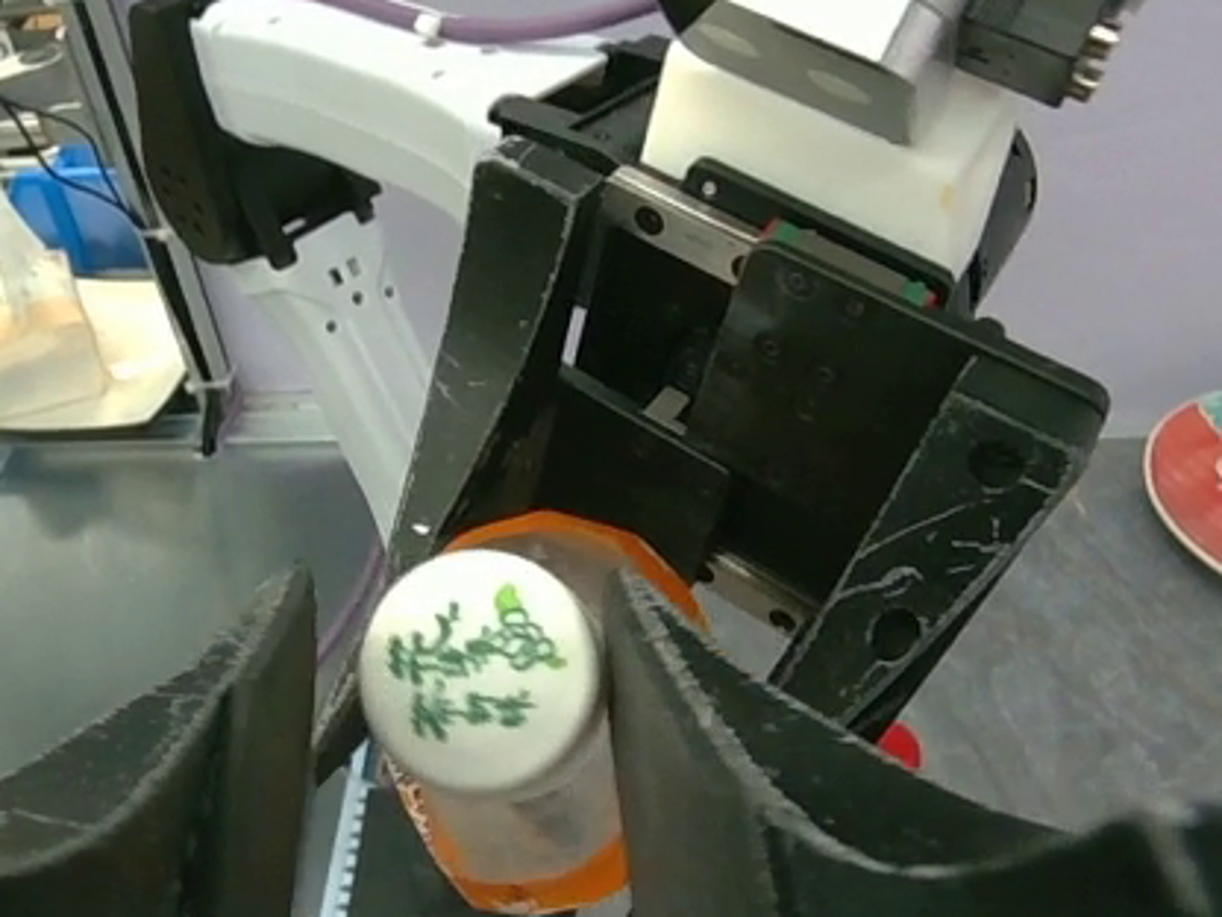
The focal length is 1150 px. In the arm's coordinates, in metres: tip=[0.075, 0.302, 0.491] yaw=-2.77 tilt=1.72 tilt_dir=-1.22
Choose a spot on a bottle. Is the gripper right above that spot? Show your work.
Bottle: pixel (486, 656)
Spot straight below the gripper: (461, 600)
Gap right in the image: about 0.003 m
Gap up in the image: about -0.014 m
Image right, in the arm's axes = (cos(yaw), sin(yaw)) = (cos(-2.77), sin(-2.77)) = (-0.932, -0.363)
Image up, in the arm's axes = (-sin(yaw), cos(yaw)) = (0.363, -0.932)
Move = gap right * image right + gap up * image up = 0.003 * (-0.932, -0.363) + (-0.014) * (0.363, -0.932) = (-0.008, 0.012) m
Target = tip + move = (0.075, 0.302) + (-0.008, 0.012) = (0.067, 0.314) m
Distance to move = sqrt((-0.008)^2 + 0.012^2) = 0.014 m
Lined up (within 0.02 m)? 0.014 < 0.02, so yes
